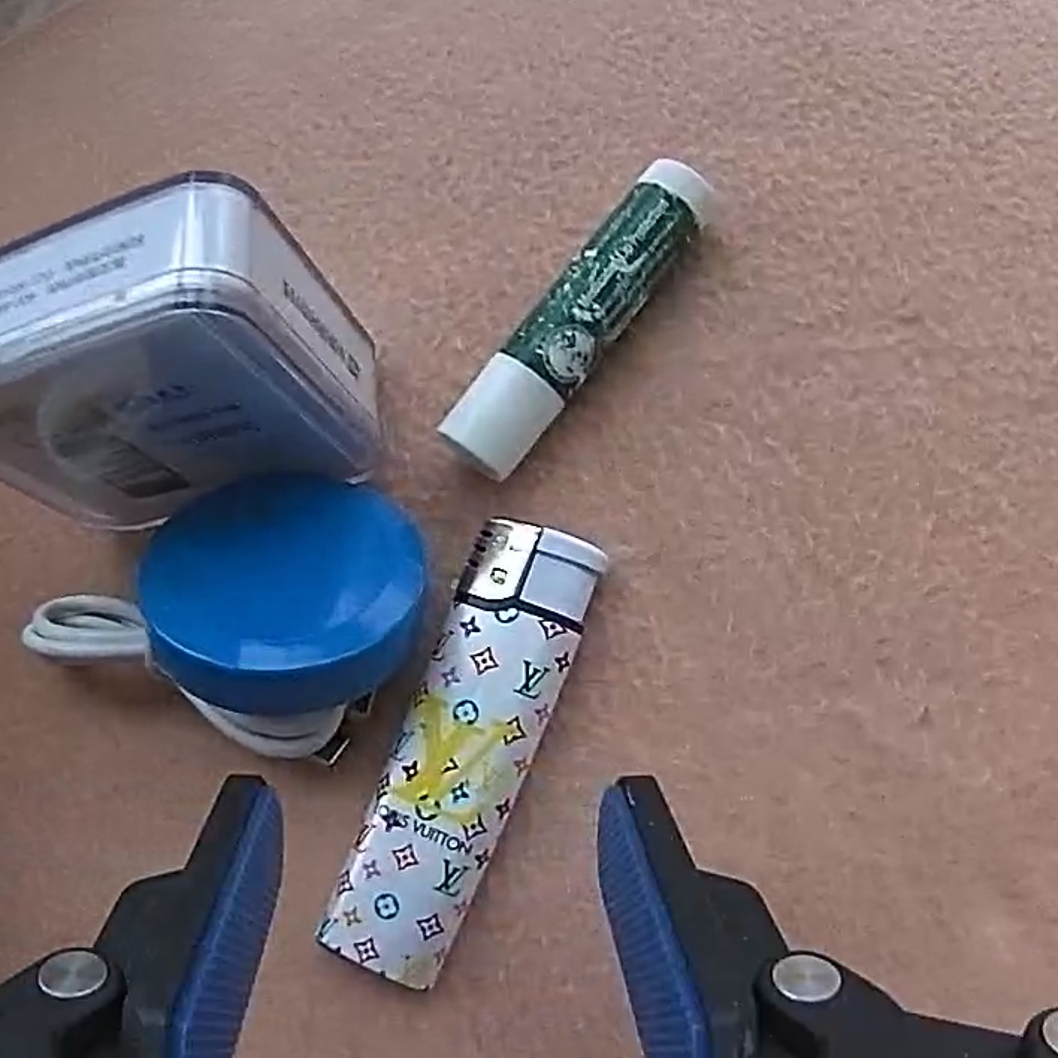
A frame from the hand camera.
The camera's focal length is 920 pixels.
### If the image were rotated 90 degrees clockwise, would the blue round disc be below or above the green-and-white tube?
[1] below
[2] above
[2]

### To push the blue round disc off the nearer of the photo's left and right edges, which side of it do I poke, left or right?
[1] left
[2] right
[2]

